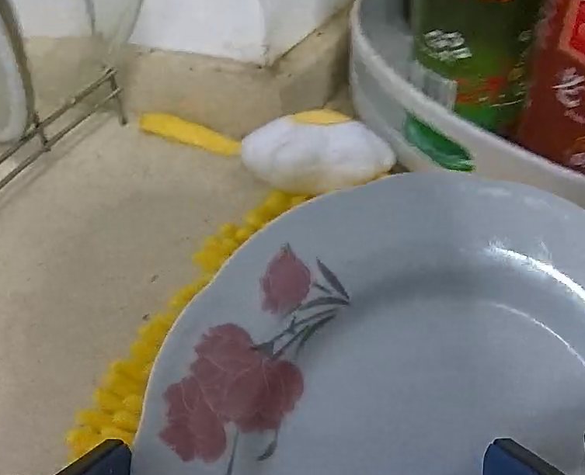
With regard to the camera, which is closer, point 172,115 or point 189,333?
point 189,333

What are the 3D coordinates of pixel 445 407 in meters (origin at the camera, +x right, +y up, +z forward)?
(0.040, -0.044, 0.145)

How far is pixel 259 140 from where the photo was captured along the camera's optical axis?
0.871 feet

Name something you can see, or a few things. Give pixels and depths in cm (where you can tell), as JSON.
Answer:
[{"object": "wire rack", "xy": [6, 153]}, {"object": "white sponge", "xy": [317, 153], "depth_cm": 25.6}]

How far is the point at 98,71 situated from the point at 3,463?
0.757 feet

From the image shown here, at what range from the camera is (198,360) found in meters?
0.14

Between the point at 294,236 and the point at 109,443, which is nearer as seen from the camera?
the point at 109,443

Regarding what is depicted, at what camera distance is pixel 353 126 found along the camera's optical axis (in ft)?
0.87

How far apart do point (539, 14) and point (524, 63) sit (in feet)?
0.08

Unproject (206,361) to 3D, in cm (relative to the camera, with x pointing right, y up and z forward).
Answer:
(-2.2, -3.1, 14.5)

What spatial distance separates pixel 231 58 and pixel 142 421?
9.47 inches

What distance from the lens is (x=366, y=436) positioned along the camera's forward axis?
143mm

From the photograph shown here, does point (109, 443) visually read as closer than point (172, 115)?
Yes

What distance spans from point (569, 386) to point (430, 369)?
0.131 feet

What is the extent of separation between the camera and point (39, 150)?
0.31 m

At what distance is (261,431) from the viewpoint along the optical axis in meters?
0.14

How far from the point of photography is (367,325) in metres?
0.15

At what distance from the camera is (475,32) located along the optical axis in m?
0.23
